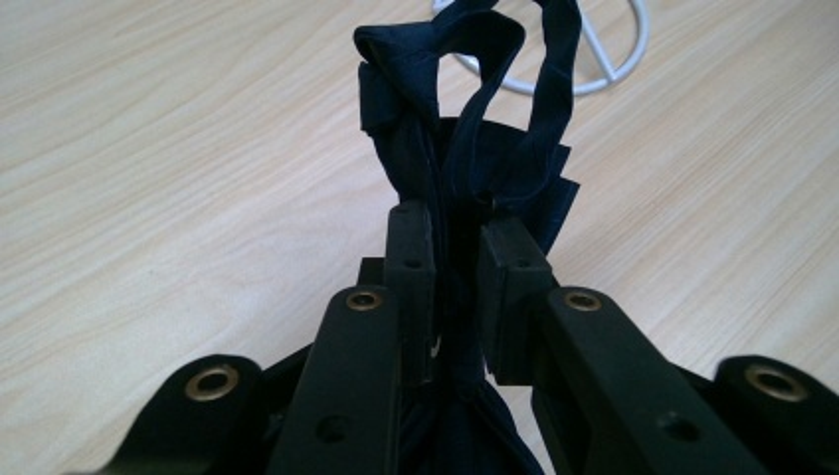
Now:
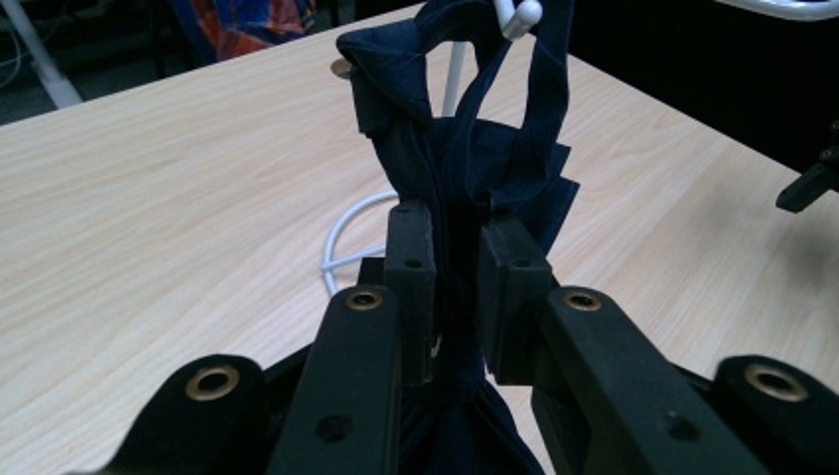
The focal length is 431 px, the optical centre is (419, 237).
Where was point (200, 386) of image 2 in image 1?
on the gripper
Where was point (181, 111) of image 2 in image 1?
out of view
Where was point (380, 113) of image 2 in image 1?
moved
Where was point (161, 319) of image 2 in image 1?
[277, 50]
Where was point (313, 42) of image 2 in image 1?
out of view
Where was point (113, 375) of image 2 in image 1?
[242, 93]
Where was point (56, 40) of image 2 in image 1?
out of view
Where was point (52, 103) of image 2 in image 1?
out of view
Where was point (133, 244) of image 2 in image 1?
out of view
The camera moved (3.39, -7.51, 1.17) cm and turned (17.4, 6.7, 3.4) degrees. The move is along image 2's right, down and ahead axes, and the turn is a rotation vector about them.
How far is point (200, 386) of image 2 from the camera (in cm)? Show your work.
Same point in image 1: it moves with the camera, so can't triangulate
Estimated depth ≈ 6.1 cm
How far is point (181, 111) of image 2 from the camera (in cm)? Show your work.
Same point in image 1: out of view, so can't triangulate
Estimated depth ≈ 38.2 cm
